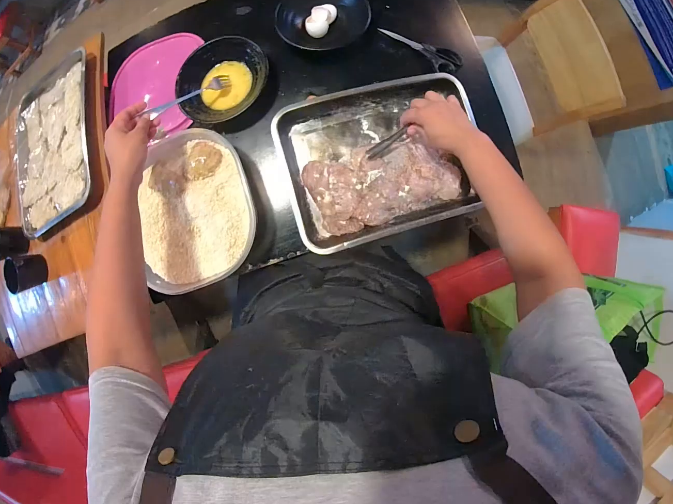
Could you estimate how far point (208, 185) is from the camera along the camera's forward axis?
0.47 m

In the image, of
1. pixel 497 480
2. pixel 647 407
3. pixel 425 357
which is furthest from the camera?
pixel 647 407

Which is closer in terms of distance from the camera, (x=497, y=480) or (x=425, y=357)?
(x=497, y=480)

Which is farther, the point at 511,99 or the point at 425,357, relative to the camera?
the point at 511,99

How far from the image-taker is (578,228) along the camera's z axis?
801 mm

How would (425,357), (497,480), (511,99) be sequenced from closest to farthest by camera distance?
(497,480) < (425,357) < (511,99)

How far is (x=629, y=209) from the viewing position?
1250mm

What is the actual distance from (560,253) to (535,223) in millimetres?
45

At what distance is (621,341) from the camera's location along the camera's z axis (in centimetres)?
40.6

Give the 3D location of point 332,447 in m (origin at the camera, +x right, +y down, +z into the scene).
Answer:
(-0.005, 0.117, 0.163)

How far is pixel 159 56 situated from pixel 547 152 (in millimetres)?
1583

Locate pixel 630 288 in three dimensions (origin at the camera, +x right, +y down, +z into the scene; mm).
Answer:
(625, 85, 455)

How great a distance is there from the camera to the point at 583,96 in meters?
0.55

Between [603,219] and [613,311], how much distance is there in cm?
54.7

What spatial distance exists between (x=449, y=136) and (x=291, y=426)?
38.7 centimetres

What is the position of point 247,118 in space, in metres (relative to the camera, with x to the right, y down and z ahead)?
(-0.167, -0.239, 0.522)

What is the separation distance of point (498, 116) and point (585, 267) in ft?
2.12

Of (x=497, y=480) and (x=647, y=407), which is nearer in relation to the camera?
(x=497, y=480)

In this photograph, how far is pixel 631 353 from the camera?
0.39 m

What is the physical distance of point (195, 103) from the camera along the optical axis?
47.5cm

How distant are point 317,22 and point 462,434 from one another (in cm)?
61.3

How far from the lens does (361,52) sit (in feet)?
1.67

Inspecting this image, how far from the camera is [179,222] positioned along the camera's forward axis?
48.2 centimetres
